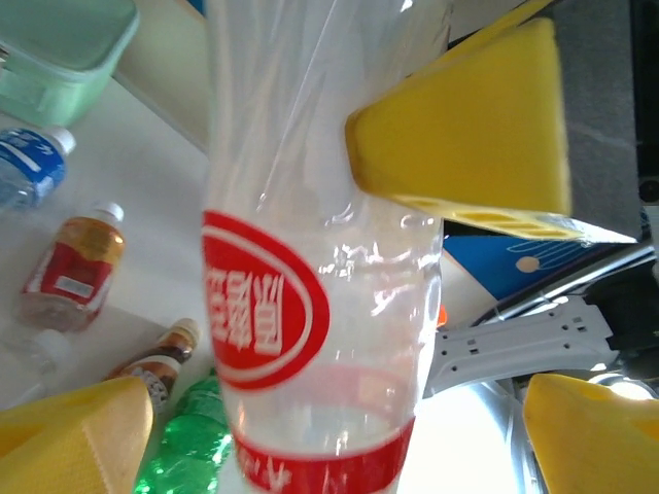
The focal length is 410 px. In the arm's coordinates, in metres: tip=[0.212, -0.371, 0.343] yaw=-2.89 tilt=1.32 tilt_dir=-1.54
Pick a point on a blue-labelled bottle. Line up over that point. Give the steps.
Blue-labelled bottle: pixel (26, 170)
Going straight down, the gripper lands at: (336, 397)
Offset right in the picture ≈ -0.137 m
Offset up in the picture ≈ 0.253 m
Picture right, in the arm's axes = (cos(yaw), sin(yaw)) = (cos(-2.89), sin(-2.89)) = (-0.969, -0.249)
Picture up, in the arm's axes = (-sin(yaw), cos(yaw)) = (0.249, -0.969)
Move = offset right × picture right + offset up × picture up = -0.137 × (-0.969, -0.249) + 0.253 × (0.249, -0.969) = (0.196, -0.211) m
Goal = tip + move = (0.212, -0.371) + (0.196, -0.211) = (0.408, -0.582) m
Length of the move = √(0.196² + (-0.211)²) = 0.288 m
Already lined up (within 0.02 m)? 0.288 ≥ 0.02, so no
